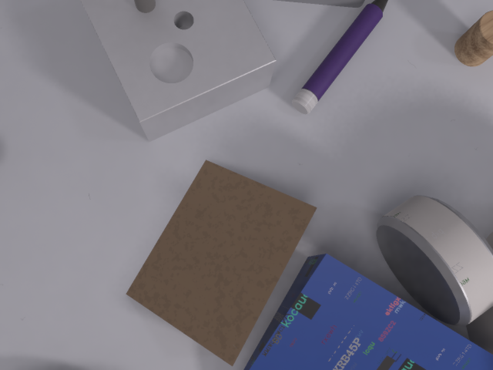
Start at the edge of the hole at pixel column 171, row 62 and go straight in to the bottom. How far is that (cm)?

0.7 cm

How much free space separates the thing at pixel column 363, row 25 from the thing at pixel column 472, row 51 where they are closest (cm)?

6.5 cm

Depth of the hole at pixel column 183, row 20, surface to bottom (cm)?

2.0 cm

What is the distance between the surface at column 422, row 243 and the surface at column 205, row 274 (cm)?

14.3 cm

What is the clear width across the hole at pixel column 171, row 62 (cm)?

3.0 cm

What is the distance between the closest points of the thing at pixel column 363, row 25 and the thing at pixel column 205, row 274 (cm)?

6.9 cm

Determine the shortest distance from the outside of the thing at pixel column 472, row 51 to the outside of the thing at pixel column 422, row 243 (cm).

13.3 cm

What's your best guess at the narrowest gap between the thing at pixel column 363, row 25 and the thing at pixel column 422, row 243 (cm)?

9.7 cm

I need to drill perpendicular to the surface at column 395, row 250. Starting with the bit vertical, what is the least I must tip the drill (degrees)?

90°

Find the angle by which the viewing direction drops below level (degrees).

79°

